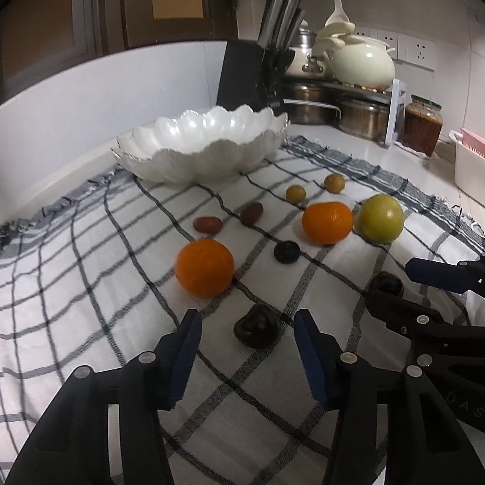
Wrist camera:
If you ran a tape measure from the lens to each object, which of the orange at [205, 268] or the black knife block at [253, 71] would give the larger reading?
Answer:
The black knife block.
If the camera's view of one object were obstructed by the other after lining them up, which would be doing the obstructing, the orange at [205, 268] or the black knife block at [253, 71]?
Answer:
The orange.
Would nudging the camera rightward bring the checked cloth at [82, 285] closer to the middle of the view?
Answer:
No.
